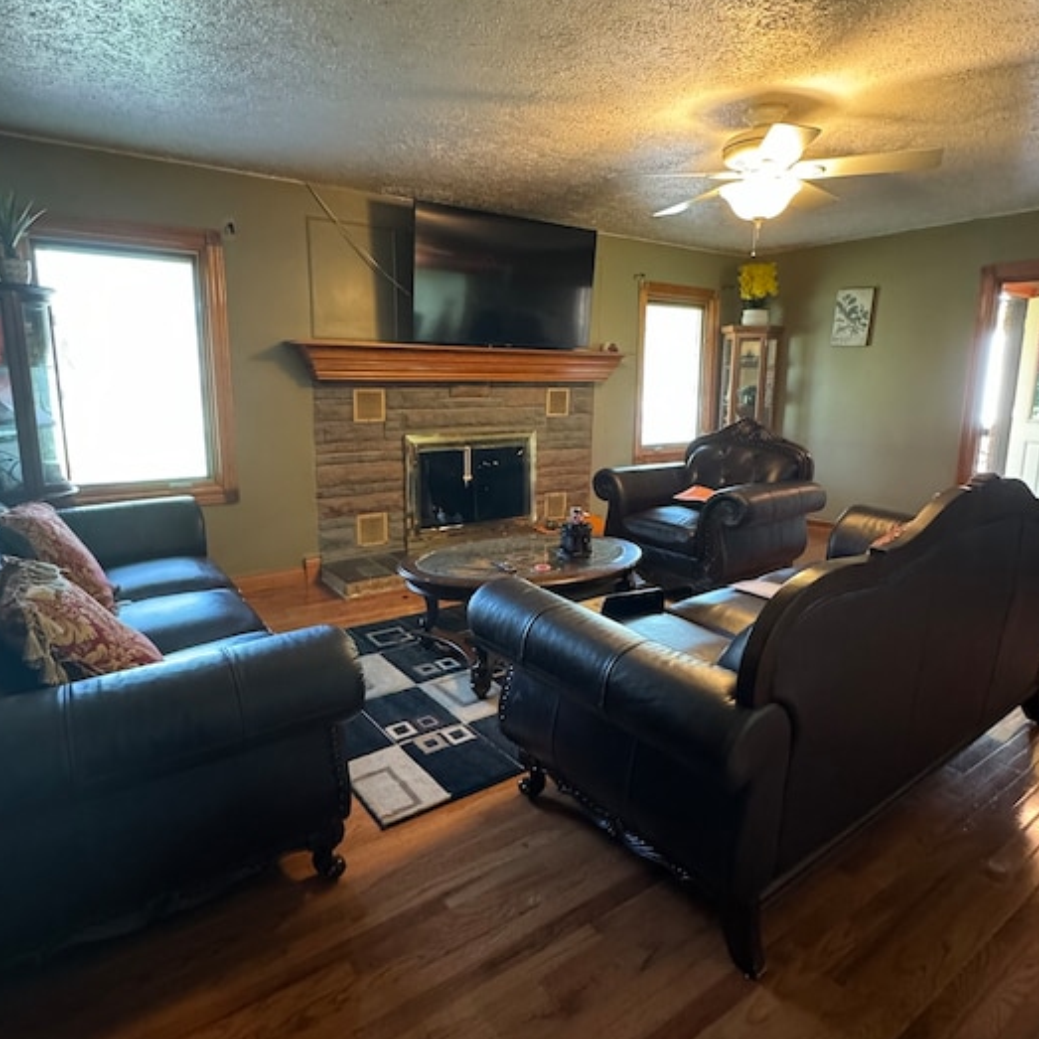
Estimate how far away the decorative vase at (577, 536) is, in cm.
335.5
